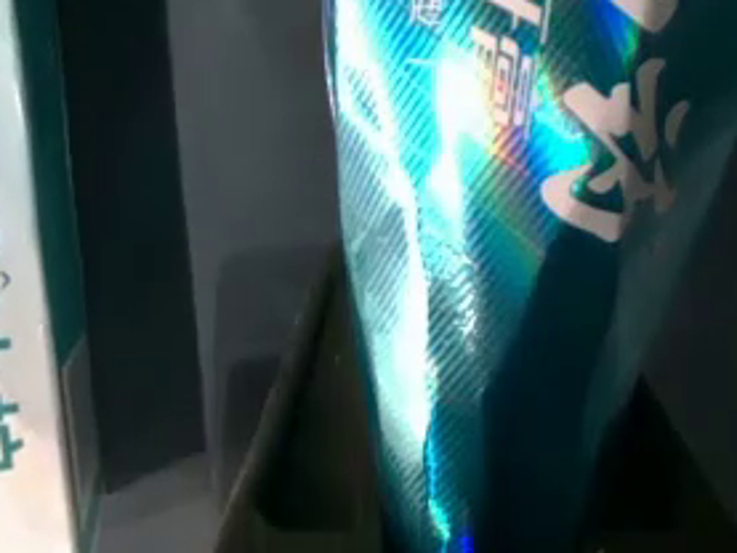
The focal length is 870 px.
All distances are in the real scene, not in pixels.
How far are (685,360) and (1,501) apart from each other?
0.146 meters

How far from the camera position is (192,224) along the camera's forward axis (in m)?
0.162

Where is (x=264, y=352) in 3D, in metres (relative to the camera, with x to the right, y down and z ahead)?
(-0.020, 0.015, 0.169)

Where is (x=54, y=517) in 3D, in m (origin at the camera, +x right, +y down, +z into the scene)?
(-0.041, 0.031, 0.113)

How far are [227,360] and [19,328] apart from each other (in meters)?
0.062

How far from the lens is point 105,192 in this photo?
0.159 meters

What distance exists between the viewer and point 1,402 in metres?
0.108

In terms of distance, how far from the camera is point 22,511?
0.111 m

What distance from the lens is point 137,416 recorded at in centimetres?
16.5

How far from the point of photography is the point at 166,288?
163mm

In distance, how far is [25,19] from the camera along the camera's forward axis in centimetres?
11.1

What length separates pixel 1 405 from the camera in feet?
0.355

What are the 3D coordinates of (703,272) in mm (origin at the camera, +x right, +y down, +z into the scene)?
(75, -1, 193)

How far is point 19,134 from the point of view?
0.347ft
